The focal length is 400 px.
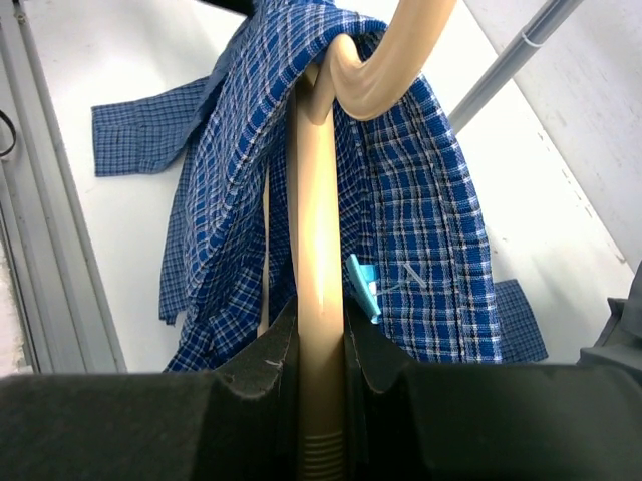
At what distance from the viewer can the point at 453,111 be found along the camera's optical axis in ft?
1.480

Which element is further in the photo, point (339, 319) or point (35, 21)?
point (35, 21)

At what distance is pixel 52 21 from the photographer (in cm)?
53.8

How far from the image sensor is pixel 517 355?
510mm

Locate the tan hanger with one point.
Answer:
[319,251]

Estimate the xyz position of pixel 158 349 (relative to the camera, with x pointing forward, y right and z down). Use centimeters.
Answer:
(43.2, -18.0, 11.7)

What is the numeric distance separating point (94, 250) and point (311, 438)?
0.443 m

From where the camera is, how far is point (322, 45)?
11.2cm

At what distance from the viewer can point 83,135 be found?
495 mm

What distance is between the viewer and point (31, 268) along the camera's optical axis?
1.465 feet

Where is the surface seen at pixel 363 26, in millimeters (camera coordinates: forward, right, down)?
(111, 12, -62)

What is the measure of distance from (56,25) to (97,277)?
366 mm

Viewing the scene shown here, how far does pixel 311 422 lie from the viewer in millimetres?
103

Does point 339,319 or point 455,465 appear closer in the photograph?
point 455,465

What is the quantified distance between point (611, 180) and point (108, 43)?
2.485 ft

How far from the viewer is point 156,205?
1.588 ft

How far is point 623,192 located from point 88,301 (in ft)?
2.414
